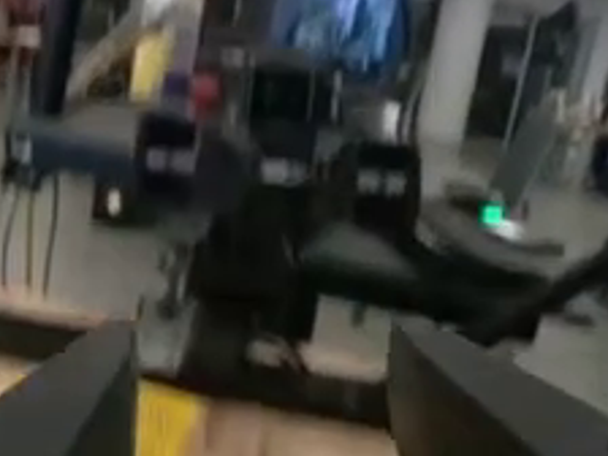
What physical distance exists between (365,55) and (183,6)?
0.309 m

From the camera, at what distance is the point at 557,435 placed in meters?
0.077

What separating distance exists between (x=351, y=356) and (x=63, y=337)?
276 mm

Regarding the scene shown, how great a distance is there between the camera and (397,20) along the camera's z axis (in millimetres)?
1389

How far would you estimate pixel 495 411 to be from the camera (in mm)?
82

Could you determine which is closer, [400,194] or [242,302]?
[400,194]

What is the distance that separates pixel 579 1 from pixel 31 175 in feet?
13.745

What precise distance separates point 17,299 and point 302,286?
12.14 inches

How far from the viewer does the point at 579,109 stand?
15.965 feet

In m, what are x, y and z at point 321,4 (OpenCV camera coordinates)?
(0.018, -0.272, 1.072)

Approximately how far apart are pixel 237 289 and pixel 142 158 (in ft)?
0.679

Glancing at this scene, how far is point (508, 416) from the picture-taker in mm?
80

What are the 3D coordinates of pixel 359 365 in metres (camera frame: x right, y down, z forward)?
(0.049, 0.129, 0.849)

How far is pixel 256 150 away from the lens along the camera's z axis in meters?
0.595

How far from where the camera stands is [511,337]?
835 mm

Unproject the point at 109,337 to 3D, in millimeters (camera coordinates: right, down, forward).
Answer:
(-22, 12, 97)

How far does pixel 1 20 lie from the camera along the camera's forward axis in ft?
15.713

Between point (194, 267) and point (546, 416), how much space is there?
67.7 cm

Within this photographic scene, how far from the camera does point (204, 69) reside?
1344 mm
